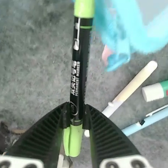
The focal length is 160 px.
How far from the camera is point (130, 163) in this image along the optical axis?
76 mm

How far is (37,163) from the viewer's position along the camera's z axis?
7.5 cm

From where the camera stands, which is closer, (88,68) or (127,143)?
(127,143)

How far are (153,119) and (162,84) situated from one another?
0.187 ft

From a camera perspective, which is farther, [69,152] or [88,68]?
[88,68]

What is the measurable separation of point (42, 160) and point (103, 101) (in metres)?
0.156

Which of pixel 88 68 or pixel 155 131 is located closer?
pixel 88 68

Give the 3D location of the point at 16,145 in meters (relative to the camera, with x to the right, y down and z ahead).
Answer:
(-0.035, 0.032, 0.086)

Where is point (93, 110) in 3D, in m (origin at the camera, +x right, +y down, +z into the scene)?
(0.008, 0.020, 0.125)

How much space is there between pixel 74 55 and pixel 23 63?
12.0 centimetres

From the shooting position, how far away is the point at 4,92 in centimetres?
22.5

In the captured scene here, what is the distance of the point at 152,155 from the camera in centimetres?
26.7

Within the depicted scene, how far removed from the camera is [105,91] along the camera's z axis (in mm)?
220

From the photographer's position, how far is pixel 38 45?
196 millimetres

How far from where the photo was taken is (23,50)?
0.654ft

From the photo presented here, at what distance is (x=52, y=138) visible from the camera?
0.094 metres

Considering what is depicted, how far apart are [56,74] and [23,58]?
0.044 meters
